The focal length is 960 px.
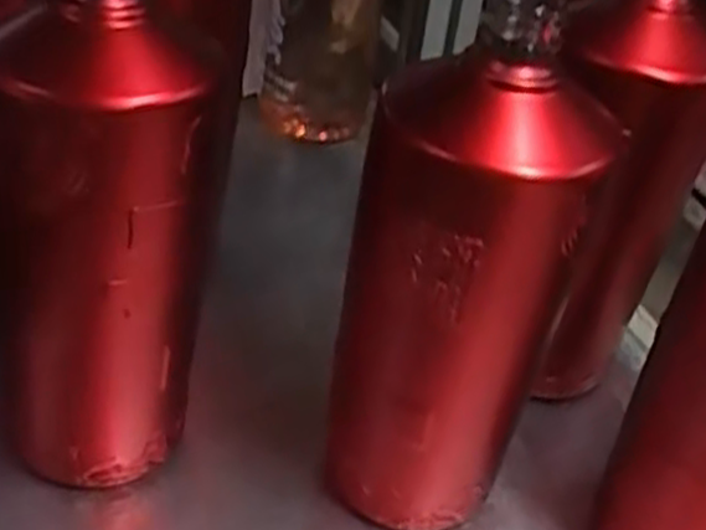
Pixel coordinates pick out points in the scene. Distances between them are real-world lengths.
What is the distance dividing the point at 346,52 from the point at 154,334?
16.43 inches

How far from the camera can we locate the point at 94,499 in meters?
0.396

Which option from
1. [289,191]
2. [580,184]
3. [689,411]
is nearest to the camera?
[580,184]

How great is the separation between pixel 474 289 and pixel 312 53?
42.8 centimetres

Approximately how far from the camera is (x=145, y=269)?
0.331 m

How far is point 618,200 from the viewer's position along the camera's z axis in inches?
17.01

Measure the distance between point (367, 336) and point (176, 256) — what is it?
3.26 inches

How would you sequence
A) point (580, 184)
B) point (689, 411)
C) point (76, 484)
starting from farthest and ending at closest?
point (76, 484), point (689, 411), point (580, 184)

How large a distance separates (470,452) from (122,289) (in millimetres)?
153

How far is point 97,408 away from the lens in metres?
0.375

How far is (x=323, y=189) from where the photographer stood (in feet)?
2.114

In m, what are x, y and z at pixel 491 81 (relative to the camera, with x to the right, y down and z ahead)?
(0.047, -0.062, 0.326)

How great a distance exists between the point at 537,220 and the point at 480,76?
0.053 m

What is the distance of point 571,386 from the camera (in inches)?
19.45

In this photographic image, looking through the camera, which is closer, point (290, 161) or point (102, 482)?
point (102, 482)

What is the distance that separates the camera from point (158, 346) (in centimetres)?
35.8

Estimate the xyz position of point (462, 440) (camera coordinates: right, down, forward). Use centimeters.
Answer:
(4.3, 6.9, 37.9)

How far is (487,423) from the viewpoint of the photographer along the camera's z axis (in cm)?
37.8

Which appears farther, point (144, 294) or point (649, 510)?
point (649, 510)

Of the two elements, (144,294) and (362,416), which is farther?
(362,416)

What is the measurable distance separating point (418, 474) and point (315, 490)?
0.173ft

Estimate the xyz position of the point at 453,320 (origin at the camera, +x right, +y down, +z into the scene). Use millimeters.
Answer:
(35, 20, 336)

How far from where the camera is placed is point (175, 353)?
366 mm
